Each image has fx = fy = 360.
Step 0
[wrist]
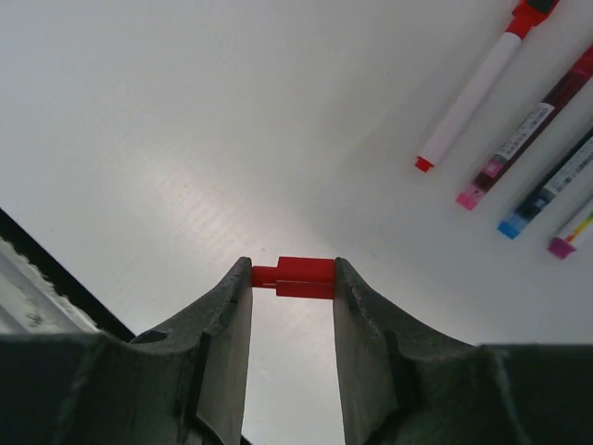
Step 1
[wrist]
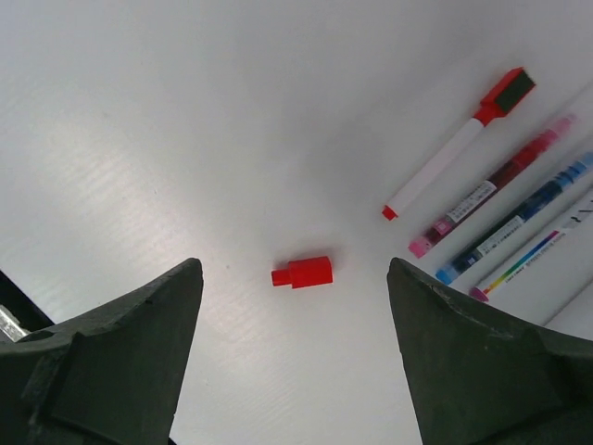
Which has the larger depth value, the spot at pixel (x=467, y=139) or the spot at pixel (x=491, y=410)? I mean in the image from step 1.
The spot at pixel (x=467, y=139).

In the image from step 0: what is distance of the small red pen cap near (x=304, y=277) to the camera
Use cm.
About 14.0 cm.

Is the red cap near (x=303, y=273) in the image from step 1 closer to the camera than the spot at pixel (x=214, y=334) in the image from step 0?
Nope.

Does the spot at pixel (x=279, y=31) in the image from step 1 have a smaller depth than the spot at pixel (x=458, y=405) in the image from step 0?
Nope.

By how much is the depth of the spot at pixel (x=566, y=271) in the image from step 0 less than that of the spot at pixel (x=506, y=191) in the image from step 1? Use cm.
2.8 cm.

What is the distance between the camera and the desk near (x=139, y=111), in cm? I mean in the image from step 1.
About 18.5 cm.

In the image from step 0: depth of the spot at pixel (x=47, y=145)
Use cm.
About 21.1 cm.

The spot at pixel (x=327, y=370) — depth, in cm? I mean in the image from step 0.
About 21.1 cm.

